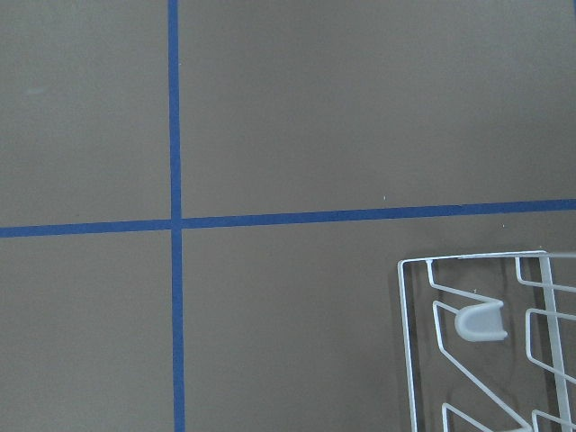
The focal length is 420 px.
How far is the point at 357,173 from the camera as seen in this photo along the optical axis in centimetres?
40.0

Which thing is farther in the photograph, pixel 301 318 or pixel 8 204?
pixel 8 204

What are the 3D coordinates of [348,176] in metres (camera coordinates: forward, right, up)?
(0.400, 0.058, 0.039)

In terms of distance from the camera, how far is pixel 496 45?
1.333 ft

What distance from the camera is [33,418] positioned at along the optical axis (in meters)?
0.391

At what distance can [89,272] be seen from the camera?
404mm

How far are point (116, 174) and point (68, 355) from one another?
0.588ft

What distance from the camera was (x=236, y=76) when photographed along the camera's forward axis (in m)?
0.417

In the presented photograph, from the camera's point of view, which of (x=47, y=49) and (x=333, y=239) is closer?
(x=333, y=239)

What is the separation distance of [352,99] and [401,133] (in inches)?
2.30

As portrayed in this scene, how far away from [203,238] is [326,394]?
18.3 cm

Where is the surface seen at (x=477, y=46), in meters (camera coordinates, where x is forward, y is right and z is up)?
(0.407, 0.185, 0.168)

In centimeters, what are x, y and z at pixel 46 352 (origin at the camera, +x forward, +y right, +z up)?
(39.7, -23.0, -12.8)

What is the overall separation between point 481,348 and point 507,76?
0.850ft

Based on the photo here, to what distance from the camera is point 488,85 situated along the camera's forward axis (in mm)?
403

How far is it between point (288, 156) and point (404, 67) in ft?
0.469

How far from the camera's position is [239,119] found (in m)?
0.412

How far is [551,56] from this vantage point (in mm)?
402

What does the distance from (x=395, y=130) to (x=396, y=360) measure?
21.5cm

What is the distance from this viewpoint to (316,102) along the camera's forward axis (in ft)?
1.345
